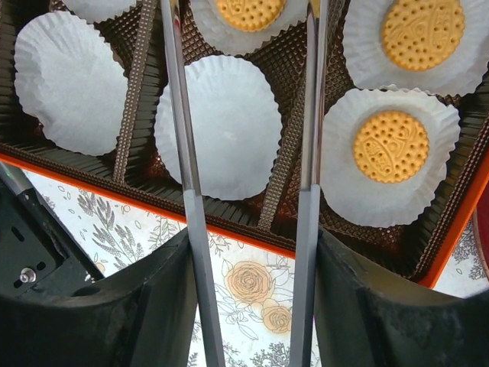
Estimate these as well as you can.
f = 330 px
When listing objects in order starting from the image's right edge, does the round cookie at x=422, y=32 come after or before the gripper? before
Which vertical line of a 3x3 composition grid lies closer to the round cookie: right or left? right
